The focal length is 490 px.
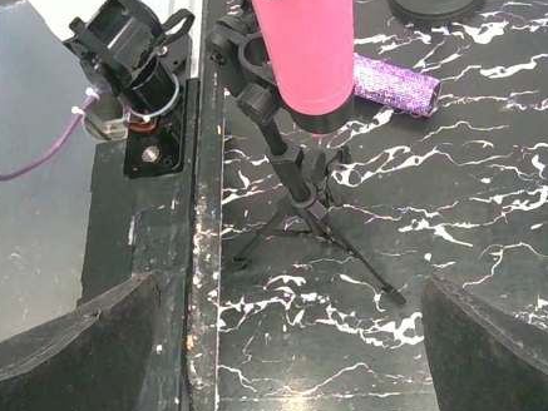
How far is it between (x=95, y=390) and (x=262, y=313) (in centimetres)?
35.2

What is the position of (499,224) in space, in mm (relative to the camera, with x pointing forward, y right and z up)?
(423, 198, -17)

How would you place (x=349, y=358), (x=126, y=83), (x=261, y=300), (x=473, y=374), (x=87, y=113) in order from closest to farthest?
(x=473, y=374) < (x=349, y=358) < (x=261, y=300) < (x=126, y=83) < (x=87, y=113)

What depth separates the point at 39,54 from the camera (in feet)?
2.28

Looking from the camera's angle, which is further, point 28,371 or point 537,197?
point 537,197

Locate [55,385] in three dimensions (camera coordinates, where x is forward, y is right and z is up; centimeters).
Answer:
(8.6, -3.8, -3.1)

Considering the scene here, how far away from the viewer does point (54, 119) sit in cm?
63.3

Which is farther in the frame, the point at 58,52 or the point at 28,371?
the point at 58,52

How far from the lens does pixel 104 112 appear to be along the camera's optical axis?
58.1 centimetres

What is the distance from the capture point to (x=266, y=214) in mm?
491

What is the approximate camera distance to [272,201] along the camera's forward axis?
1.625ft

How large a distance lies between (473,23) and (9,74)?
1.986 feet

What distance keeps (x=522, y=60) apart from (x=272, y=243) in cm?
30.9

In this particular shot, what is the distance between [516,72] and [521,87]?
0.063ft

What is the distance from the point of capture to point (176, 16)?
53.9 centimetres

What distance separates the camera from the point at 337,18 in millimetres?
153

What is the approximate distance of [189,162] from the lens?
1.803 feet

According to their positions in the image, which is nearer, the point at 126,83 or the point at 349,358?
the point at 349,358

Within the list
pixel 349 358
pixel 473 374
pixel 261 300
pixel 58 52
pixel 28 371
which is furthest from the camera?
pixel 58 52

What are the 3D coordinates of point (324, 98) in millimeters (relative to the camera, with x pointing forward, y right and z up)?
(190, 19, 41)

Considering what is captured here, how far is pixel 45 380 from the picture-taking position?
83 millimetres

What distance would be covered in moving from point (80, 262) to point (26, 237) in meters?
0.09

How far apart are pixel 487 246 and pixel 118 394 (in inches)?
14.76
